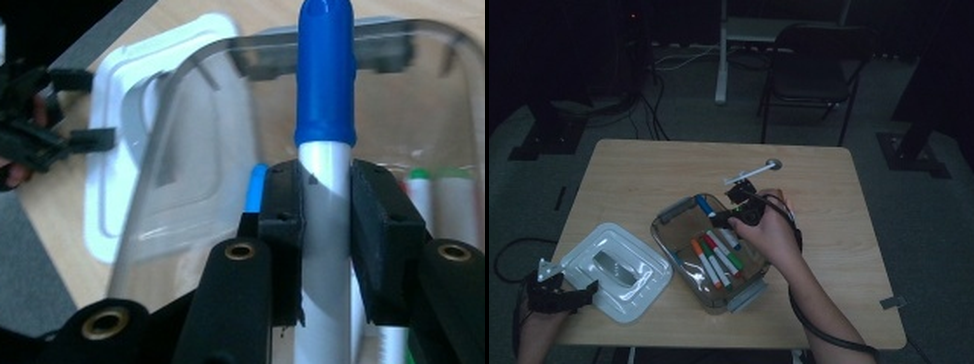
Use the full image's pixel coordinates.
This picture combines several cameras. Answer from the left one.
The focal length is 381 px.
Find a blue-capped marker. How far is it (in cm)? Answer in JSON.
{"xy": [323, 80], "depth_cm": 10.3}
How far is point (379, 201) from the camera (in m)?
0.081
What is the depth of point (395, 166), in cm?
28.8
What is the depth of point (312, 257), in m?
0.093
